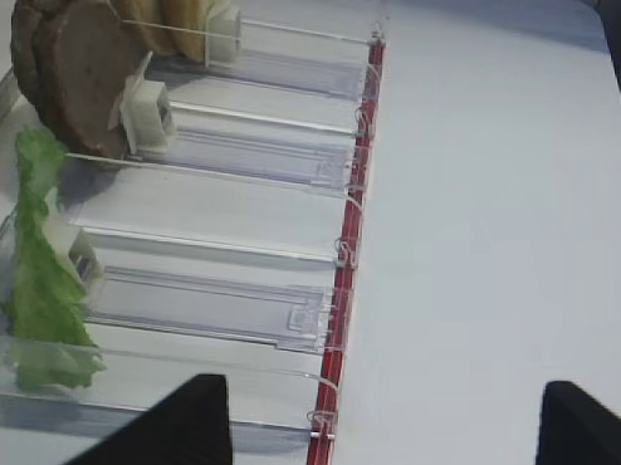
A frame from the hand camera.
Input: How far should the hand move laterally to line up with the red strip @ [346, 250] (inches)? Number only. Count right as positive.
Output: -1.0
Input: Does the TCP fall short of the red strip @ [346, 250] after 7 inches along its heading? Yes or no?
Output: yes
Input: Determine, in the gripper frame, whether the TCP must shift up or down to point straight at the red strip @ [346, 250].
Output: down
